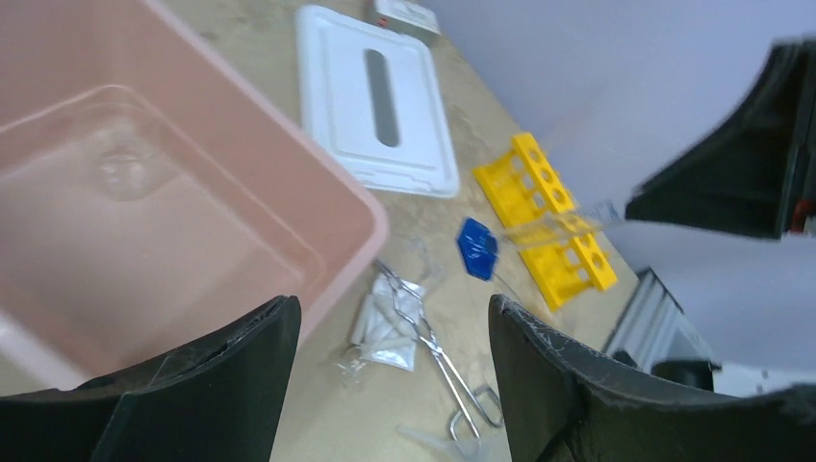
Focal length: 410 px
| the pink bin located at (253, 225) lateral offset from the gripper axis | left 15.3 centimeters |
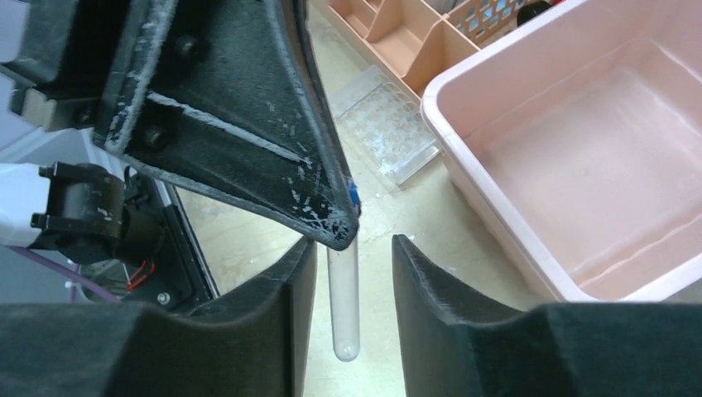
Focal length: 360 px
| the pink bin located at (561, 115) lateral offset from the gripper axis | right 23.2 centimeters |
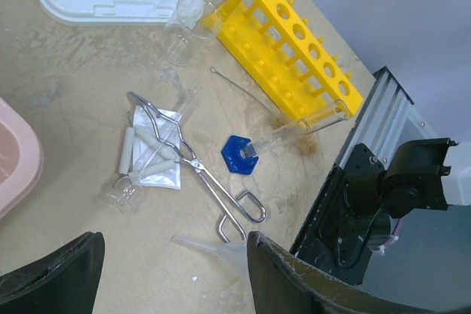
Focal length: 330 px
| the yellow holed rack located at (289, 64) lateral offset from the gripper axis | right 15.8 centimeters |
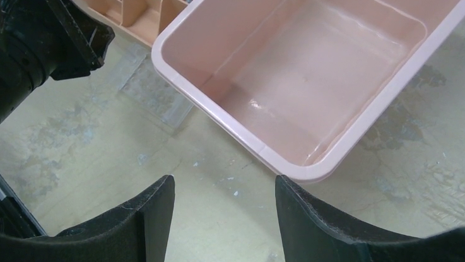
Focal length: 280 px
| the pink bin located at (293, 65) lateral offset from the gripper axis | right 9.8 centimeters |
